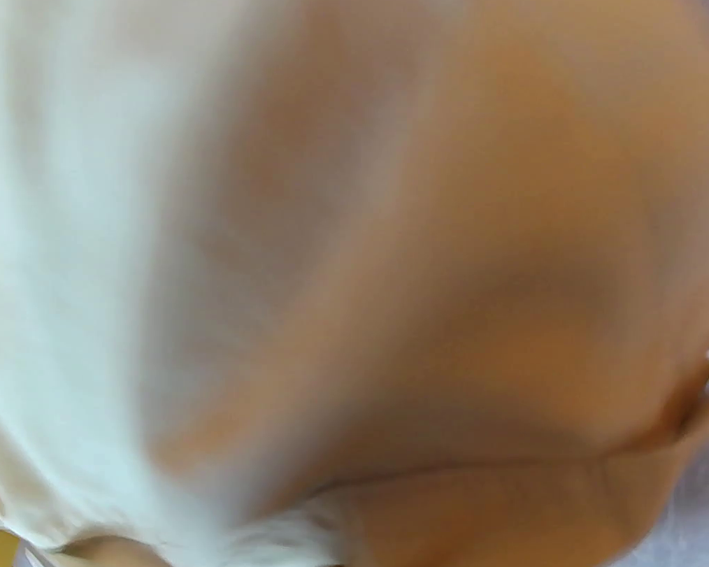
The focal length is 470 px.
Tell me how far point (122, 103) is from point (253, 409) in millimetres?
80

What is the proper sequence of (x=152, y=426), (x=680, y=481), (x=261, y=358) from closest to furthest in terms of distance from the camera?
(x=680, y=481)
(x=261, y=358)
(x=152, y=426)

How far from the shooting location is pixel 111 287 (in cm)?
11.3

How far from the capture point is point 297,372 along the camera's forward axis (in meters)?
0.092

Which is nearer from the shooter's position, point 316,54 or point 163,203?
point 316,54

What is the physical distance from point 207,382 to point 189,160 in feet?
0.172

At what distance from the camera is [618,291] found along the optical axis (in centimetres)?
6.6

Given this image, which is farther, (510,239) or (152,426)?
(152,426)

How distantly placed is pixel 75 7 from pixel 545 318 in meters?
0.141

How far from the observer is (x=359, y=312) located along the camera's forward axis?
84 millimetres

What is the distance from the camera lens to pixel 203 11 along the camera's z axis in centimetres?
8.2

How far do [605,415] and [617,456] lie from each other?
0.010 metres

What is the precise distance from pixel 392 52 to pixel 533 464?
77 millimetres

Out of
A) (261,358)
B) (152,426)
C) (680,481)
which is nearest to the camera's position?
(680,481)

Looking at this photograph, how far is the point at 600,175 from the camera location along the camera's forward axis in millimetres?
63

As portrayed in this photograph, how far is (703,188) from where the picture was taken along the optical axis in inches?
2.19

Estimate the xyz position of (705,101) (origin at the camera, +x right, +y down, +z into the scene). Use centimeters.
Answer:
(5.3, -3.0, 5.1)

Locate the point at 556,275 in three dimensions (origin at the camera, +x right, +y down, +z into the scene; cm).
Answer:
(3.2, -0.2, 7.0)

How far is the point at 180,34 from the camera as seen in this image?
0.281 feet

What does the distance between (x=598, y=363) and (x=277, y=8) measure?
8.6cm

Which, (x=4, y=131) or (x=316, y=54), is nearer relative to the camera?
(x=316, y=54)

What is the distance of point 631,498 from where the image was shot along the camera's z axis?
6.9 centimetres

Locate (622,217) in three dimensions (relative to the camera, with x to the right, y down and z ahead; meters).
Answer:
(0.041, -0.011, 0.063)
